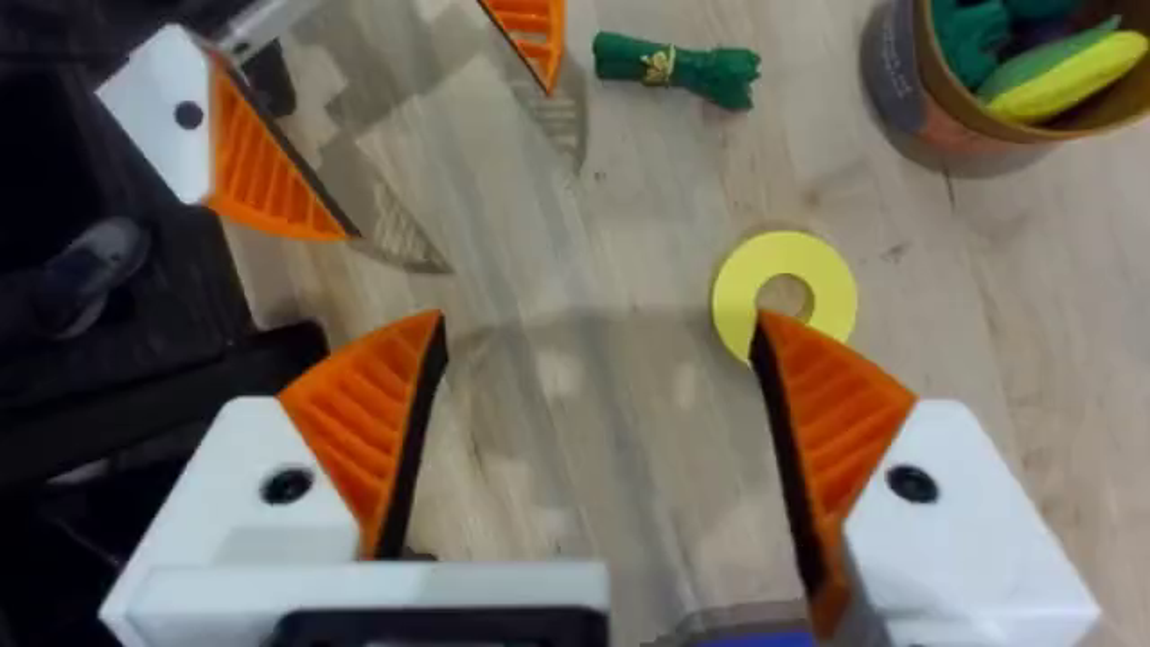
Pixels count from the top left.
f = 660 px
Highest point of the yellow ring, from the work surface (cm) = 1.6
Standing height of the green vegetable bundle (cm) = 2.8
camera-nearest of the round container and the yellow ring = round container
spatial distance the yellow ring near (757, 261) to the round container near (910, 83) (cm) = 12.5
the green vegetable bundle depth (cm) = 38.8
